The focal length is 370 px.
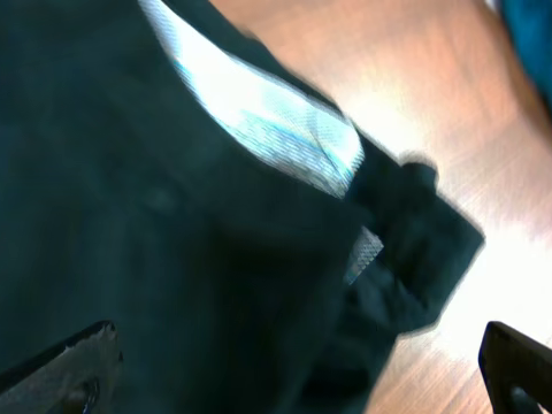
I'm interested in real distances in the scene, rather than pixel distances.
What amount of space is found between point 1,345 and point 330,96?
21.6 centimetres

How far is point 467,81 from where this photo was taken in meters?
0.28

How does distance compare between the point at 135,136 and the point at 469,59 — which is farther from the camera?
the point at 469,59

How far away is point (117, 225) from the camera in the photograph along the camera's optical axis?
18.3cm

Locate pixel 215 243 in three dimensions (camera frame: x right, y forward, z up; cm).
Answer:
(-3.0, 19.1, -1.8)

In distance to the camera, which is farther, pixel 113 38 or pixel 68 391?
pixel 113 38

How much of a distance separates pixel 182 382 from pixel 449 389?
0.18 m

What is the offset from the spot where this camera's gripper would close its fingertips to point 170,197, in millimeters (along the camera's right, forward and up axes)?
(-58, 94, 39)

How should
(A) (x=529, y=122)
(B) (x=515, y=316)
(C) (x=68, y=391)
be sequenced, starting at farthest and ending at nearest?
(A) (x=529, y=122), (B) (x=515, y=316), (C) (x=68, y=391)

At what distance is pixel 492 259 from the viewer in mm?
266

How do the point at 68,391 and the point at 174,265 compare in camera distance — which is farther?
the point at 174,265

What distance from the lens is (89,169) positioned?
0.18 m

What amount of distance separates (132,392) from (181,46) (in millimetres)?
171

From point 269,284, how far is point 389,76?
17.2cm

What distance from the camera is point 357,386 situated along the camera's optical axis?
207mm

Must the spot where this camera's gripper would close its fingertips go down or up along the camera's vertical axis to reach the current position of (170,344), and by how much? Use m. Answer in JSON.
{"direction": "down", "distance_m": 0.033}

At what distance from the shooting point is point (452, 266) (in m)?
0.22

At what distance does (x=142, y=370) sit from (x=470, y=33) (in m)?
0.33

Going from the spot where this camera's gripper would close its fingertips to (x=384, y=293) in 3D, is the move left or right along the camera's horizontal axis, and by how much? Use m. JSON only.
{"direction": "right", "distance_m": 0.057}

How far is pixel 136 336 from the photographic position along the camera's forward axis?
180 mm

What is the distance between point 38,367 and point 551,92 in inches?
14.54

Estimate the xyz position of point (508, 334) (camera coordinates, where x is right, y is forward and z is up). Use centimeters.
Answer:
(5.3, 8.0, -2.9)

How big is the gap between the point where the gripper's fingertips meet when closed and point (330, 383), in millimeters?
127

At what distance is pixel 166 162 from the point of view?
18.8 centimetres

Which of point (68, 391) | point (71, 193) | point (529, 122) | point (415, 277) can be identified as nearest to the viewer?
point (68, 391)

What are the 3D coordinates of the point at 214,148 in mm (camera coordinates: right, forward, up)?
(-31, 194, 30)

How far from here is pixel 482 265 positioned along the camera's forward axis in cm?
26.3
